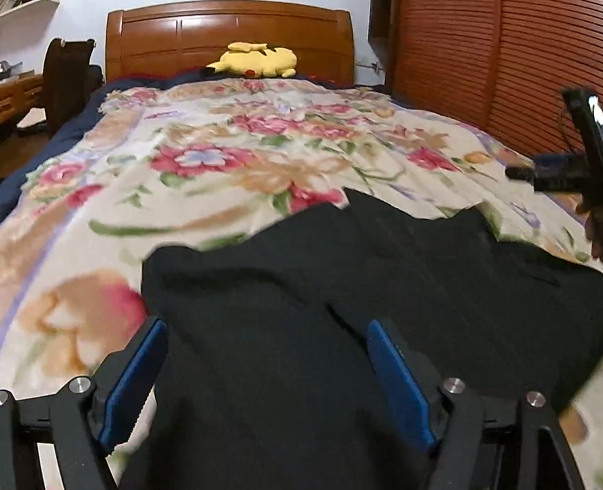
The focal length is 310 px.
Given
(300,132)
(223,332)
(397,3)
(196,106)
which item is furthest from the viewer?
(397,3)

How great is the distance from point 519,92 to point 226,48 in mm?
1583

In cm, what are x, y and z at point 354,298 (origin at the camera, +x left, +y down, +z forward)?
(-4.7, 4.7, 27.4)

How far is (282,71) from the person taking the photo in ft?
5.209

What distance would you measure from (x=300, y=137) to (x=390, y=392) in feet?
2.489

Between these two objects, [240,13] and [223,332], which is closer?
[223,332]

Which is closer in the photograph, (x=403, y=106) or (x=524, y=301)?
(x=524, y=301)

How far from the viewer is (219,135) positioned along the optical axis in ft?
2.481

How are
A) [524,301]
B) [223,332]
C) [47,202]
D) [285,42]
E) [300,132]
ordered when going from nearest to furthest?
[223,332]
[524,301]
[47,202]
[300,132]
[285,42]

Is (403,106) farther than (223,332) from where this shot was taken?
Yes

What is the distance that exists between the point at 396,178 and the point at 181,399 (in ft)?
1.816

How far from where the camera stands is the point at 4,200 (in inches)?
15.84

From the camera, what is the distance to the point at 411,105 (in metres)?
1.469

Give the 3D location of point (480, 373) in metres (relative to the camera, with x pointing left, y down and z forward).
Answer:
(-0.152, 0.105, 0.217)

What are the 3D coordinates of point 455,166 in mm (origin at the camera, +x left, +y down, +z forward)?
(-381, -189, 694)

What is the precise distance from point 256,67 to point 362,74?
860 millimetres

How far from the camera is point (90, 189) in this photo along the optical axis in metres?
0.455

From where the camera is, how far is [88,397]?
0.061m

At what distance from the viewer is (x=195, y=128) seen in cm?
79.5

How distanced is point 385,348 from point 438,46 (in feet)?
5.486

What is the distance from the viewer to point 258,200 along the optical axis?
1.526 feet

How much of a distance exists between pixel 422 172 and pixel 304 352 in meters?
0.554

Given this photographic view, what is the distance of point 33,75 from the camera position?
115.0cm
